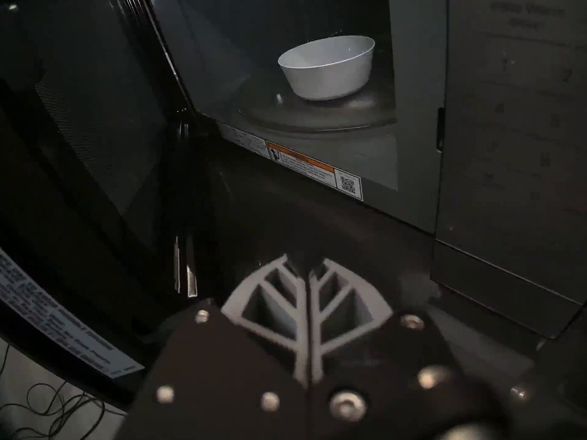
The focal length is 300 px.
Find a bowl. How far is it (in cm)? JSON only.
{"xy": [327, 67], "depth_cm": 31.2}
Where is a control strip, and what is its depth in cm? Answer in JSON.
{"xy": [555, 69], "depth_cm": 8.5}
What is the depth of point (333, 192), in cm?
31.2
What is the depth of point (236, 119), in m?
0.401
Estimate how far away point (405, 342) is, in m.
0.063
